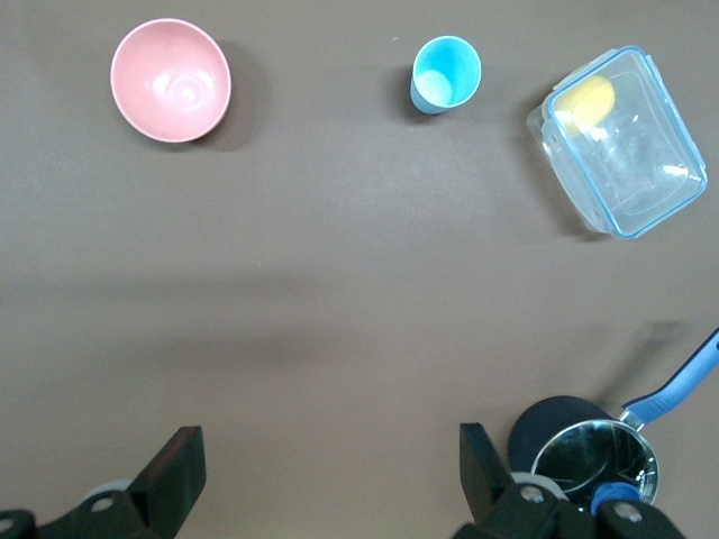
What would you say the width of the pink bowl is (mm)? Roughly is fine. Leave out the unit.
133

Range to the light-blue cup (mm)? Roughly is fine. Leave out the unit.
529

